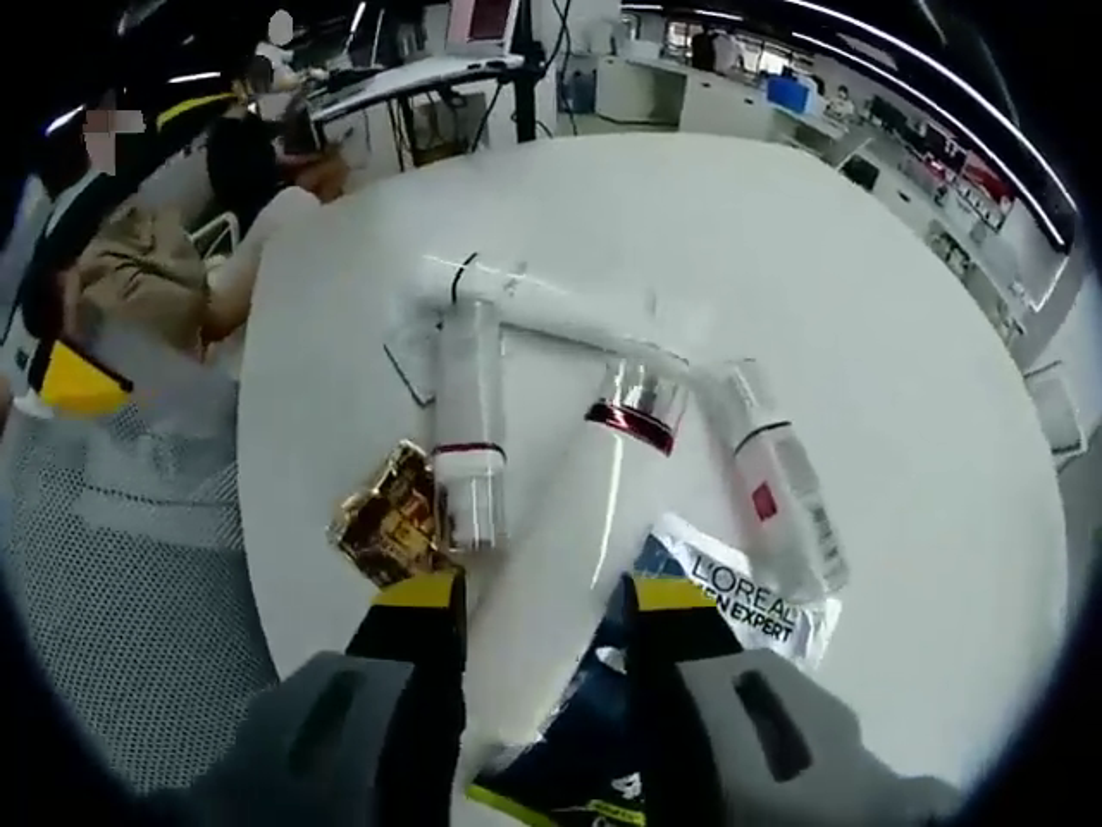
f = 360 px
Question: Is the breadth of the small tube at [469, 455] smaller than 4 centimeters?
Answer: Yep

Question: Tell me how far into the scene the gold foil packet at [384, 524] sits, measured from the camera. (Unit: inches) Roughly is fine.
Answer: That's 6 inches.

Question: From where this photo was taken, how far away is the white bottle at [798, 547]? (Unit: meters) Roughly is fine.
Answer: The camera is 0.12 meters from the white bottle at [798, 547].

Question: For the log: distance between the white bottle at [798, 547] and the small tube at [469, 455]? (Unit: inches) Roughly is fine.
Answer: Just about 6 inches.

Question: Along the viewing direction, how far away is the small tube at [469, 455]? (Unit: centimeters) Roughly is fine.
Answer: About 14 centimeters.

